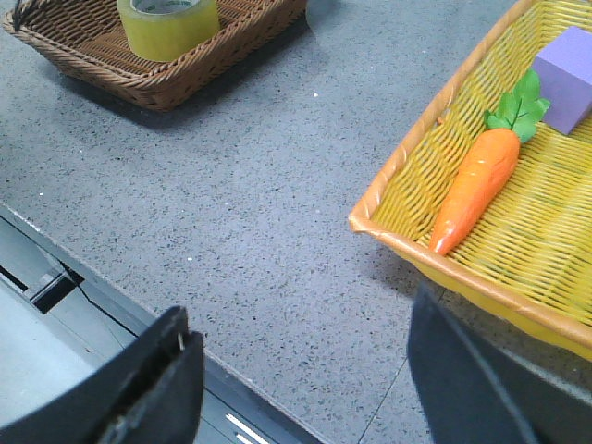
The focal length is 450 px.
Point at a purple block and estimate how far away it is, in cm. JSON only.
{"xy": [561, 65], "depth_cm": 39.2}
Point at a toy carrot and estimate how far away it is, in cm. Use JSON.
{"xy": [487, 166], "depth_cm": 36.1}
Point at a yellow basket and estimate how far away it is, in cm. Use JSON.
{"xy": [523, 265], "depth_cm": 33.9}
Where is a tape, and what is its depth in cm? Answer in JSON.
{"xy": [163, 28], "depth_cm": 49.3}
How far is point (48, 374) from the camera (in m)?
1.120
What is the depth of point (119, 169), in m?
0.433
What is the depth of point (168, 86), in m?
0.434
